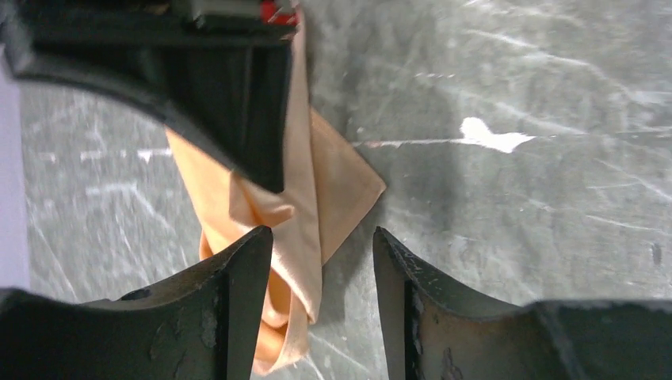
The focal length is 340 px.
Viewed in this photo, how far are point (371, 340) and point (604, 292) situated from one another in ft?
0.410

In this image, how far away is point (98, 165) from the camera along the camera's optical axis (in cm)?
36.5

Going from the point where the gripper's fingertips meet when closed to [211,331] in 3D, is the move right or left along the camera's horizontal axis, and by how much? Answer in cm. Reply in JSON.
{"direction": "left", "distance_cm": 2.2}

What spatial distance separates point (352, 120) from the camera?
0.210m

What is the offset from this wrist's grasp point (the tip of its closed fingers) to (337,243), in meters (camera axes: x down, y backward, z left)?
(0.016, -0.072, -0.007)

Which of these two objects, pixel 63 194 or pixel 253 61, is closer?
pixel 253 61

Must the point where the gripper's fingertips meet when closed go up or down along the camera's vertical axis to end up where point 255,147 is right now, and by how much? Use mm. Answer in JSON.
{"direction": "up", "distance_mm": 40}

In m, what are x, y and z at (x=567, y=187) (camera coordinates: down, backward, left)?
(-0.002, -0.157, -0.108)

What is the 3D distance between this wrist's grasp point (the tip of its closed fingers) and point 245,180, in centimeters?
5.4

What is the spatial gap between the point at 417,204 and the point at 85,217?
382 millimetres

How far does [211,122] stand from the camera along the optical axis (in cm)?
15.1

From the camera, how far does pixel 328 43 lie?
216 millimetres

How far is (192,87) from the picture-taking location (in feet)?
0.463

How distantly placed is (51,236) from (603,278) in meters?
0.560

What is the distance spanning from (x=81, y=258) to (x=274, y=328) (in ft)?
1.065

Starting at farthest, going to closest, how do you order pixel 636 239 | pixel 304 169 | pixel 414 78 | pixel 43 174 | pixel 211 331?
1. pixel 43 174
2. pixel 304 169
3. pixel 414 78
4. pixel 636 239
5. pixel 211 331

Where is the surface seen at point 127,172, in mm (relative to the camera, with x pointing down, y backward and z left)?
(-19, -338, 207)

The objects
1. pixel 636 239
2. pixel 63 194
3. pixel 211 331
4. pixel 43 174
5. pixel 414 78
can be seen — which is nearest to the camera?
pixel 211 331

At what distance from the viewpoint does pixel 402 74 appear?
193mm

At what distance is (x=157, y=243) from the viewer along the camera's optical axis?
31.9cm

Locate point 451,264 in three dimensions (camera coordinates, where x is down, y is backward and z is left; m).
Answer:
(0.040, -0.185, -0.063)

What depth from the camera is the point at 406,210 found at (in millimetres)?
196

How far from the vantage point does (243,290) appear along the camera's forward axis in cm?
10.4

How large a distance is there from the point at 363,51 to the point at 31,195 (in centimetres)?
50.1

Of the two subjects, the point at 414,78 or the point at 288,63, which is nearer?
the point at 288,63

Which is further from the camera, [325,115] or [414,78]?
[325,115]

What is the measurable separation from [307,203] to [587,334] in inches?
7.16
